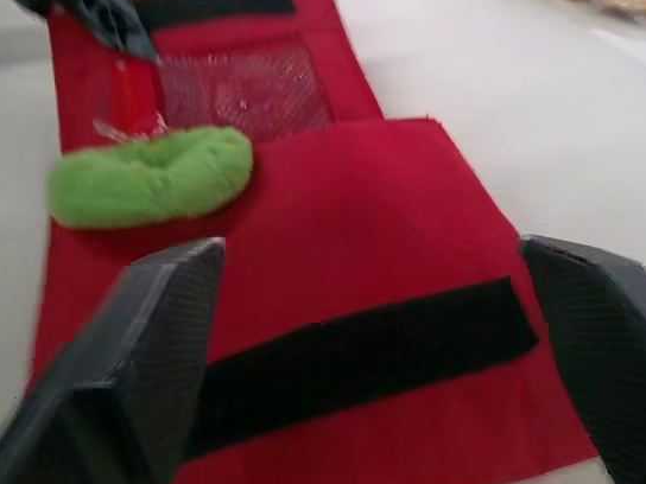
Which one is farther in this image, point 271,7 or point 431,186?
point 271,7

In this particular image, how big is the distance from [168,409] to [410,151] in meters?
0.153

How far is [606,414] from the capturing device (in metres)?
0.072

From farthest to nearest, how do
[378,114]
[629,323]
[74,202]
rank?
[378,114] → [74,202] → [629,323]

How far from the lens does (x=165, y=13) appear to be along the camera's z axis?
0.296 m

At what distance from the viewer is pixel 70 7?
0.282 meters

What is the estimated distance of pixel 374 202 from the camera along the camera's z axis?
0.167 metres

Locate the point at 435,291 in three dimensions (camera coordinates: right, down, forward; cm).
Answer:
(3.4, 1.5, 14.0)

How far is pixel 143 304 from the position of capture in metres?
0.066

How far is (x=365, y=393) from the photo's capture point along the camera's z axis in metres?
0.126

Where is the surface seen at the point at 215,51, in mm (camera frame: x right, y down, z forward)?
(-68, -121, 287)

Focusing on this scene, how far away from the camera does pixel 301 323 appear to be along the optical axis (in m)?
0.135

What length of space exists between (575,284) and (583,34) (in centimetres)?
41.2

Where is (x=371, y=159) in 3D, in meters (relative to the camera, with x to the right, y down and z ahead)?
(0.019, -0.033, 0.184)

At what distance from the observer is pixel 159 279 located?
0.071 m

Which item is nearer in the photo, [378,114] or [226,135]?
[226,135]

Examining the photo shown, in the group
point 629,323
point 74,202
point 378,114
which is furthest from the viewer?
point 378,114

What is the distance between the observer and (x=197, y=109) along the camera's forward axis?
10.34 inches

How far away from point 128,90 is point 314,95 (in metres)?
0.107

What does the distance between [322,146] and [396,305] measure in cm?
8.3

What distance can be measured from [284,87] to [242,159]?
11.5 cm

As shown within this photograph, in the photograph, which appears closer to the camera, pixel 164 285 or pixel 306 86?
pixel 164 285

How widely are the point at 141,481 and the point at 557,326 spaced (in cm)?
7.5
